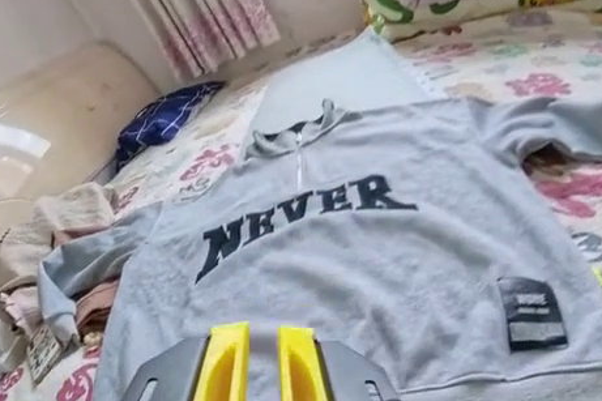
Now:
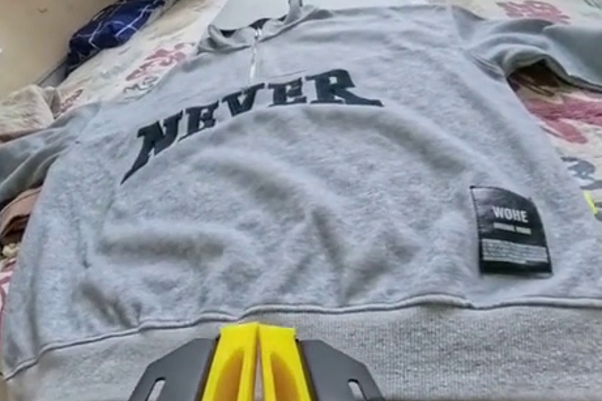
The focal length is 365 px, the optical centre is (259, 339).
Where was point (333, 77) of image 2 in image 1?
[372, 183]
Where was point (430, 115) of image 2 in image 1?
[459, 214]
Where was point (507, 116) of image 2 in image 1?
[523, 207]
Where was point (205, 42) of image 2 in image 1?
[251, 146]
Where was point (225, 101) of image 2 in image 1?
[280, 207]
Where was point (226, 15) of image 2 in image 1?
[264, 115]
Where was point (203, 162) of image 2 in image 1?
[268, 266]
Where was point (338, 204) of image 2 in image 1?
[391, 302]
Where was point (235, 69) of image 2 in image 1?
[283, 175]
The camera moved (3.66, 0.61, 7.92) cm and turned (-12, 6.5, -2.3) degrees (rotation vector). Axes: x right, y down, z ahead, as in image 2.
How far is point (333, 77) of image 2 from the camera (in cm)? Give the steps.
Same point in image 1: (372, 183)
Lens distortion: too large to triangulate
Depth by eye ≈ 47.1 cm
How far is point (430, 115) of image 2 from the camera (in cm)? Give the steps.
Same point in image 1: (459, 214)
Lens distortion: too large to triangulate
Depth by eye ≈ 37.1 cm
